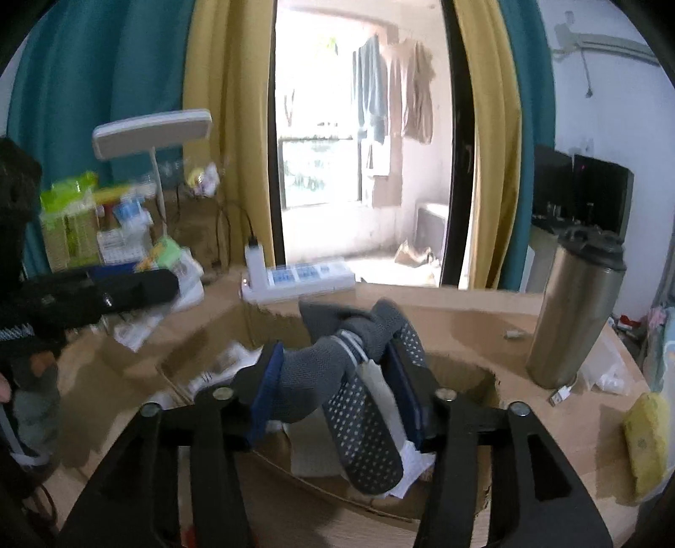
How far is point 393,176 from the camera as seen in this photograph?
90.95 inches

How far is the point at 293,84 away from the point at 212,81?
1.55 m

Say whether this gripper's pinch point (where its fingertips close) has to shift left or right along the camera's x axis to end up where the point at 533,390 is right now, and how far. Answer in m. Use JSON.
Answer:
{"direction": "right", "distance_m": 0.218}

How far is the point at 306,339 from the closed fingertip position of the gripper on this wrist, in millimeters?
121

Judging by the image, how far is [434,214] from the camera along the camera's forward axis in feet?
7.29

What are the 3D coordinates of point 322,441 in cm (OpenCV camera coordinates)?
(-0.9, 12.8, 17.2)

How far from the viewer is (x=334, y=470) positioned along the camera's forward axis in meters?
0.15

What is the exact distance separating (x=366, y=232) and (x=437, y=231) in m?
0.69

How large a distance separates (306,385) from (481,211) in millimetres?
864

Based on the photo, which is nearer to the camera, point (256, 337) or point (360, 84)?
point (256, 337)

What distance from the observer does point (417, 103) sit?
1.28m

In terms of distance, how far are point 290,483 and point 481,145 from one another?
3.070 feet

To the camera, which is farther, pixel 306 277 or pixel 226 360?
pixel 306 277

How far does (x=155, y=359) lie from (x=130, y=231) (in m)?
0.24

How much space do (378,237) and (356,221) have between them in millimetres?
284

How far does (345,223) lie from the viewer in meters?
2.41

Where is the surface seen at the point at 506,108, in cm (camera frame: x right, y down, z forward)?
(59.1, -57.1, 60.5)

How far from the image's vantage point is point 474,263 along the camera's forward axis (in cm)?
83.6

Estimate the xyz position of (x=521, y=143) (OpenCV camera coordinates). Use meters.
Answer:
(0.672, -0.473, 0.663)

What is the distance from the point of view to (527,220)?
30.59 inches

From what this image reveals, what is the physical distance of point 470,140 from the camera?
0.89 meters

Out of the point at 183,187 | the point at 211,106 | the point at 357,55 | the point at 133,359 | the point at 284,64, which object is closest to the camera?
the point at 133,359

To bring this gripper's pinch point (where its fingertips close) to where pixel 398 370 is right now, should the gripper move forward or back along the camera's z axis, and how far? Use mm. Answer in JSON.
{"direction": "back", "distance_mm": 32}

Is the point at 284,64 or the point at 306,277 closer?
the point at 306,277

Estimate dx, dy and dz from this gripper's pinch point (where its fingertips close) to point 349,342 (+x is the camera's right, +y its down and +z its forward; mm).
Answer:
(6, -7, -15)

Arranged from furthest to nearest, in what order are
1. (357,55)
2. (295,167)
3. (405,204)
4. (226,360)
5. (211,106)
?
(405,204), (295,167), (357,55), (211,106), (226,360)

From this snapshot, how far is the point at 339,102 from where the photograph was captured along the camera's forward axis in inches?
66.49
